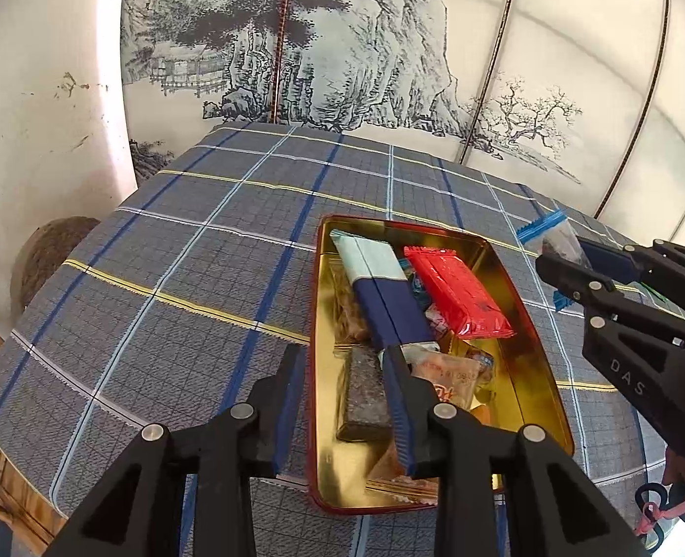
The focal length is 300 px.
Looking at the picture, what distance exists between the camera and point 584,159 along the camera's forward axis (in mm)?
598

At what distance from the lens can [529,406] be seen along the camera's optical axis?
0.644ft

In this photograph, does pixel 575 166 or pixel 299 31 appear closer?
pixel 299 31

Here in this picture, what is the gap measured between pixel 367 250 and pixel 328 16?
0.603 meters

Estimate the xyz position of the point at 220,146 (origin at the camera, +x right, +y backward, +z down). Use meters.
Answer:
(-0.221, -0.480, -0.239)

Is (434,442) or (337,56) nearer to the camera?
(434,442)

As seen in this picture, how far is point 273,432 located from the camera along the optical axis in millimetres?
69

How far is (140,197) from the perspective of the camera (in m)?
0.337

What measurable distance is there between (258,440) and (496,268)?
270mm

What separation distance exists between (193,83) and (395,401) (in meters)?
0.841

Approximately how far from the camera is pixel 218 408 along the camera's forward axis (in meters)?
0.181

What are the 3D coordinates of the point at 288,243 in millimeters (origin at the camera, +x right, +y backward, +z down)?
(-56, -313, -36)

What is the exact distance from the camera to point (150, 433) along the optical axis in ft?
0.197

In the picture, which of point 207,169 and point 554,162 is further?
point 554,162

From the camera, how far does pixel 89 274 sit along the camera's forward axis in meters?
0.235

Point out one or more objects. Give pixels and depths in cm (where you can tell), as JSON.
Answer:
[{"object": "gold tin tray", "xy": [342, 479], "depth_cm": 16.3}, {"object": "round woven stool", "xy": [47, 257]}, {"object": "orange snack pack", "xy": [446, 381], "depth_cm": 16.4}, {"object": "dark brown bar", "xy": [364, 400], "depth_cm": 17.6}, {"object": "red packet", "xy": [456, 291], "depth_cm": 23.1}]

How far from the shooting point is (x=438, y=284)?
23.7 centimetres

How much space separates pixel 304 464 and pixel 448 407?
0.434 ft
